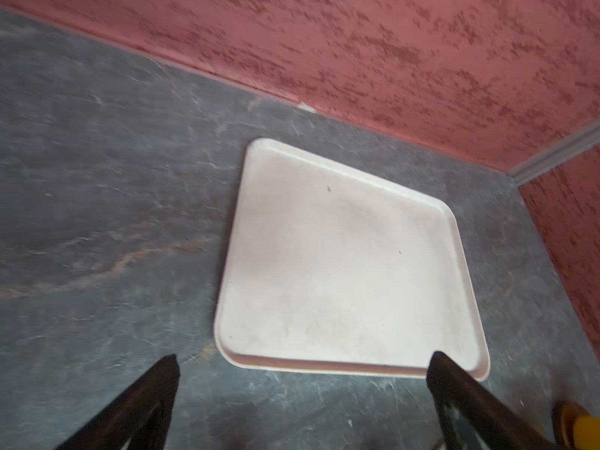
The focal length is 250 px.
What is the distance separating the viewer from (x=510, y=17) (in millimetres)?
353

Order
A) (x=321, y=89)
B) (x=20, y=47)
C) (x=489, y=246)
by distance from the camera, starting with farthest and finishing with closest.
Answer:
(x=489, y=246) > (x=321, y=89) > (x=20, y=47)

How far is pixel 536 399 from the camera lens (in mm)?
379

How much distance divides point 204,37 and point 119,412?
42.7cm

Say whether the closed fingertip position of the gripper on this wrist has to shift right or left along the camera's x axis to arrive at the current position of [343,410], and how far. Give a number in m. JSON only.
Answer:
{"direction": "right", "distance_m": 0.046}

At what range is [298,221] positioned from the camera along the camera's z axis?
0.337 meters

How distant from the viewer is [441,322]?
1.193ft

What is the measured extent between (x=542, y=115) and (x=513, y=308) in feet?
1.255

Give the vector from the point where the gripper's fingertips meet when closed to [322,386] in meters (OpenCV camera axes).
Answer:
(0.024, 0.110, 0.175)

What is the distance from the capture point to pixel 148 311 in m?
0.237

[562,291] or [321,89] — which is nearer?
[321,89]

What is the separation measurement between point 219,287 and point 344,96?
0.374 m

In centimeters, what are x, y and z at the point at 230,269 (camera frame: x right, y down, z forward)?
(-7.5, 4.6, 27.8)

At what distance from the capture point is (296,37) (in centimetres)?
36.7

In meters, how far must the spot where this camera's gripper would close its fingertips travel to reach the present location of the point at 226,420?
0.186

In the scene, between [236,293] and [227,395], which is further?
[236,293]

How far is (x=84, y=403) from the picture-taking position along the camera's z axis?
19.8 cm

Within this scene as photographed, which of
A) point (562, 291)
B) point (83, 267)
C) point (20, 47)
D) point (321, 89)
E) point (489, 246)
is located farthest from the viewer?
point (562, 291)

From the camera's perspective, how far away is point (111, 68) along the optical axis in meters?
0.323

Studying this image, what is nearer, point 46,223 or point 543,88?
point 46,223

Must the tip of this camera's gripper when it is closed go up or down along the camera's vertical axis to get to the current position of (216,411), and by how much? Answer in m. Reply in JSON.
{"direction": "down", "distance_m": 0.105}

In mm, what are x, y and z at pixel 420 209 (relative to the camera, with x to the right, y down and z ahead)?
(214, -26, 448)

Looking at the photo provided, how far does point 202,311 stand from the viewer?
254mm

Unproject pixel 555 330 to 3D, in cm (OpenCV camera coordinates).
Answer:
(47.5, 18.3, 46.5)

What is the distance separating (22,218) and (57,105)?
129 mm

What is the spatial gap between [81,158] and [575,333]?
838 millimetres

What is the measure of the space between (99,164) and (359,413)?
14.67 inches
